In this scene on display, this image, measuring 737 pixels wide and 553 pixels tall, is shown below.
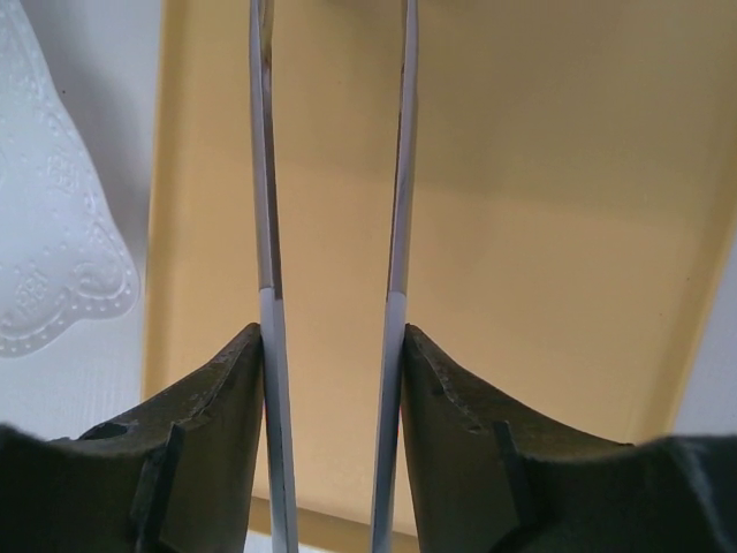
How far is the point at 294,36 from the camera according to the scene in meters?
0.191

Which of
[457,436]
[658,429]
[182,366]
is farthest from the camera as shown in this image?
[182,366]

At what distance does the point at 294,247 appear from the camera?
0.209 meters

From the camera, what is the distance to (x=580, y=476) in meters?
0.045

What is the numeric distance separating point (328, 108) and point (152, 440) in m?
0.157

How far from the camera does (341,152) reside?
0.651 ft

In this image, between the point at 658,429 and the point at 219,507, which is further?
the point at 658,429

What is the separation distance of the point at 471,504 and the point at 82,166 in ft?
0.672

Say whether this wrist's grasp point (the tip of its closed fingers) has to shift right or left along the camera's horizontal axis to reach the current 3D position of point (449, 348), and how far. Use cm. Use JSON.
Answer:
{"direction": "right", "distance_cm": 4.4}

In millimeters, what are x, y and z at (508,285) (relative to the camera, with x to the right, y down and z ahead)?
(55, 3, 201)

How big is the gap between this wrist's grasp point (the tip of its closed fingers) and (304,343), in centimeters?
7.2

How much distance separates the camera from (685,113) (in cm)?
18.0

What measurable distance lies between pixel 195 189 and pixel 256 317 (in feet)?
0.202

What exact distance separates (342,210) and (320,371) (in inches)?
2.83

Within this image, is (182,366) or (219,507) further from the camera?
(182,366)

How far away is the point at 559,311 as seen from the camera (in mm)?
201

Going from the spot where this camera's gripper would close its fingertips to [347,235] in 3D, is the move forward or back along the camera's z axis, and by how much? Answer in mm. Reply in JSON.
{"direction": "forward", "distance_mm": 56}

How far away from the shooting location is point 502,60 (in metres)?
0.184

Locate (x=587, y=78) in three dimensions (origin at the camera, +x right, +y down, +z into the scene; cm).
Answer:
(7.8, -7.1, 18.2)

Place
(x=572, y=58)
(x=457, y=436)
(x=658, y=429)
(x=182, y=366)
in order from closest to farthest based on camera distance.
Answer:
(x=457, y=436) < (x=572, y=58) < (x=658, y=429) < (x=182, y=366)

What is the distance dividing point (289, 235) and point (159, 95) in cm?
7.8

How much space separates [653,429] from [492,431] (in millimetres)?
167

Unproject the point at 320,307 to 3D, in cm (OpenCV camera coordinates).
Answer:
(-2.1, 1.3, 21.3)

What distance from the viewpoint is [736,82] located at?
0.579 ft

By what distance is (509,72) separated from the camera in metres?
0.184

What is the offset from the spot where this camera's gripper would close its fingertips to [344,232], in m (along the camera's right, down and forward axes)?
(0.001, -0.035, 0.056)
